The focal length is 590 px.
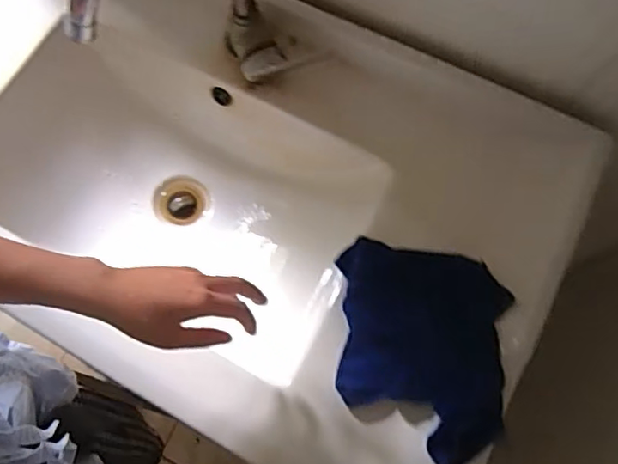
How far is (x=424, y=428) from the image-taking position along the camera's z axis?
0.567 metres

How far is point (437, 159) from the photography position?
0.657 m

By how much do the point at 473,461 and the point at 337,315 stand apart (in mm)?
171

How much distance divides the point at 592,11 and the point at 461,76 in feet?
0.449

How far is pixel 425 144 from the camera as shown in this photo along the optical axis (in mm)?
662

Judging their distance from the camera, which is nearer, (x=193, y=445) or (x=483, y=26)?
(x=483, y=26)

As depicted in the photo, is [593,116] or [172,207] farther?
[172,207]

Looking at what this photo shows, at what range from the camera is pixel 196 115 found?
745 millimetres

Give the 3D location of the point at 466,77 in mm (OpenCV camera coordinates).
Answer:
(166, -167, 669)

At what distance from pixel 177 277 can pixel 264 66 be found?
285 millimetres

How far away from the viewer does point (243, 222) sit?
754 mm

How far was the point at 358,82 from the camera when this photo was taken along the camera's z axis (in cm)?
68.2

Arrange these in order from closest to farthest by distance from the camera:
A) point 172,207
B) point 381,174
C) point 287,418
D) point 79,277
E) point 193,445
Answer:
1. point 79,277
2. point 287,418
3. point 381,174
4. point 172,207
5. point 193,445

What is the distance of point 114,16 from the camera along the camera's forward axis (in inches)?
26.75

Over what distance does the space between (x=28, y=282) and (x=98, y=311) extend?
0.177 feet

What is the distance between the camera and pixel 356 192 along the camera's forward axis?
27.84 inches

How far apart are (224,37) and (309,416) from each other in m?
0.442

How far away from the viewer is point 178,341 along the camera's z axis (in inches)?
17.41

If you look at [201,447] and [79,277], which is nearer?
[79,277]

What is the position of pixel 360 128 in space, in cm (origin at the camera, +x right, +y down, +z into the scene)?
(5.4, -11.6, 67.2)

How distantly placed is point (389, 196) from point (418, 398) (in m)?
0.210

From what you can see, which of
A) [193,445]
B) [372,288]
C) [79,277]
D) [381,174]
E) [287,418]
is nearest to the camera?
[79,277]

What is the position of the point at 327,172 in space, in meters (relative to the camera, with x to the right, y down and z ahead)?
(0.019, -0.072, 0.717)
